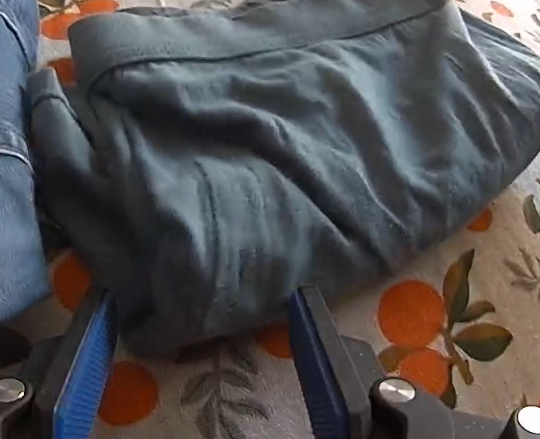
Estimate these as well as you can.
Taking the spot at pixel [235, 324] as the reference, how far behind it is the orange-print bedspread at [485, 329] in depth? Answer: 1.0 in.
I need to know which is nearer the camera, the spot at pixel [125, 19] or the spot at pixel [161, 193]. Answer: The spot at pixel [161, 193].
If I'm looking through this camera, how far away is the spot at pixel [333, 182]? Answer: 5.5 in.
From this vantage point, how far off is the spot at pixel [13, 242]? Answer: 3.9 in.
